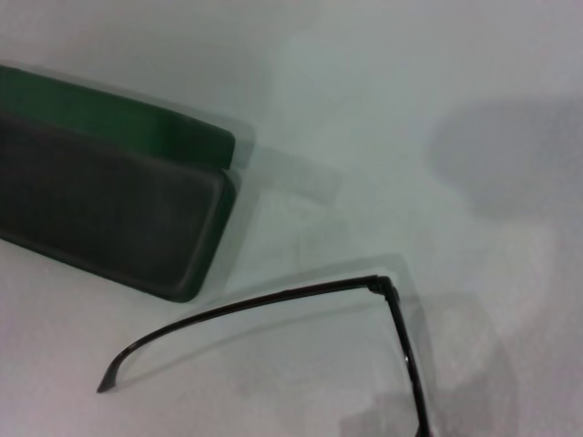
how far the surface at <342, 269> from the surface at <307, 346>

1.6 inches

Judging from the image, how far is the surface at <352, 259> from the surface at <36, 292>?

6.5 inches

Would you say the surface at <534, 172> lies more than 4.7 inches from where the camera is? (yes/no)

Yes

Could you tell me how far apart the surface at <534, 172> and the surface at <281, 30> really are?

6.1 inches

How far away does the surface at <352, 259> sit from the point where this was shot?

10.5 inches

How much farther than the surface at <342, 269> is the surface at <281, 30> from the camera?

1.9 inches

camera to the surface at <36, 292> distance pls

11.4 inches

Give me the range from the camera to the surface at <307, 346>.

10.2 inches

